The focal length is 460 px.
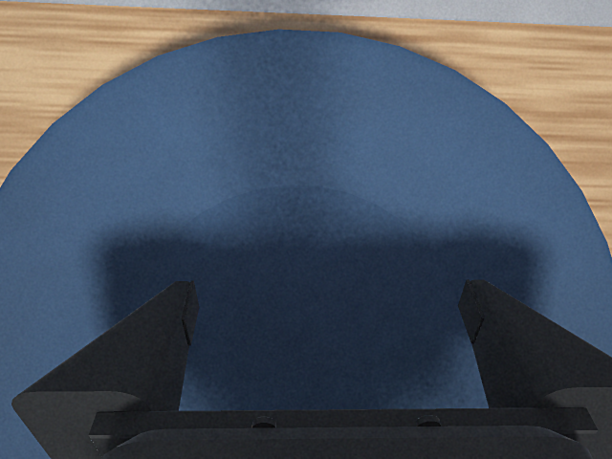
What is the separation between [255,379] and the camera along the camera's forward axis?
164 millimetres

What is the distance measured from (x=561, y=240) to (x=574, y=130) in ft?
0.155

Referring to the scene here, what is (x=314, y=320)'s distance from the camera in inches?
6.48

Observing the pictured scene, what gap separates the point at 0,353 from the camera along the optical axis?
145 millimetres

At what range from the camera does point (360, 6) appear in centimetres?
16.5

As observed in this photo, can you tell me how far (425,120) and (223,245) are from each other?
0.264 ft

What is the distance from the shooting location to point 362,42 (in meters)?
0.141

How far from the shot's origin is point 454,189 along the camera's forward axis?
157 mm

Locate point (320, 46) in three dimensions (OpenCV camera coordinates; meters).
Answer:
(0.005, -0.056, 0.141)

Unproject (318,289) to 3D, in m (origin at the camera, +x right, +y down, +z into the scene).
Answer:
(0.005, 0.022, 0.164)

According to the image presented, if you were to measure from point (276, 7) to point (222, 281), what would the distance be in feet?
0.328

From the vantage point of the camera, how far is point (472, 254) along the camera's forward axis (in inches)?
6.39

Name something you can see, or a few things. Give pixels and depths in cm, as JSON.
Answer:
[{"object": "plate", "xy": [275, 233], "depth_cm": 16.2}]

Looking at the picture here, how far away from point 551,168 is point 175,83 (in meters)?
0.121

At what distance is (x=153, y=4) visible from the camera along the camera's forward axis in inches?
6.36
